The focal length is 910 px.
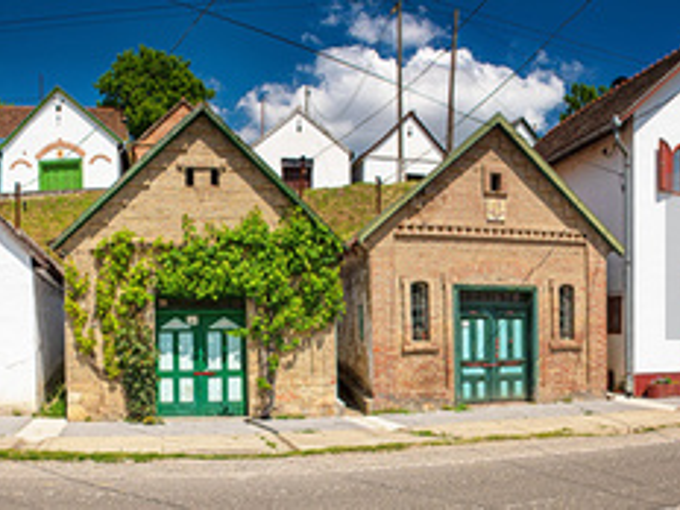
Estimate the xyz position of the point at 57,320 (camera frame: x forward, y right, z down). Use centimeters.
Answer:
(1696, -547, 128)

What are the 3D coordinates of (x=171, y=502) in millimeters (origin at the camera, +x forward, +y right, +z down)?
(8171, -1553, 2261)

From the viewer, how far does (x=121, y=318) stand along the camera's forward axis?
572 inches

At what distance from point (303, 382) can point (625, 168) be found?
30.0 ft

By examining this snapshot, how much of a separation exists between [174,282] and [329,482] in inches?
237

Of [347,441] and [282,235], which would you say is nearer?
[347,441]

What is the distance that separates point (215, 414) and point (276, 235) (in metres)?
3.13

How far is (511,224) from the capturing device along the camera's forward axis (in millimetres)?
17636

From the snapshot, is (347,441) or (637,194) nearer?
(347,441)

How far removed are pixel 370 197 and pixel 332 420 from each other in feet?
47.7

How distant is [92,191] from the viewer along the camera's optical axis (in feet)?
106

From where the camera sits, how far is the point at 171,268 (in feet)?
48.1

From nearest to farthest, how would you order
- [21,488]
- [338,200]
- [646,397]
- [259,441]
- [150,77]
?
[21,488] → [259,441] → [646,397] → [338,200] → [150,77]

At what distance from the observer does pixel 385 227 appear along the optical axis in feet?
53.3

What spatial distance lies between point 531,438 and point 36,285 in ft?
27.1

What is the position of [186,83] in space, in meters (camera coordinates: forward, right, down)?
(51.95, -9.01, -9.92)

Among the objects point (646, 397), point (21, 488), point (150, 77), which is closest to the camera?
point (21, 488)

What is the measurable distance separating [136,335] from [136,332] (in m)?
0.05

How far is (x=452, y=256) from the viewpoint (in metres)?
17.0

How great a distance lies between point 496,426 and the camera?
14.5m

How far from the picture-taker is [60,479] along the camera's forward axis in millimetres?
9326

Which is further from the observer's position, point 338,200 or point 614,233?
point 338,200

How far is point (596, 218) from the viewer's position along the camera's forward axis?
1984cm
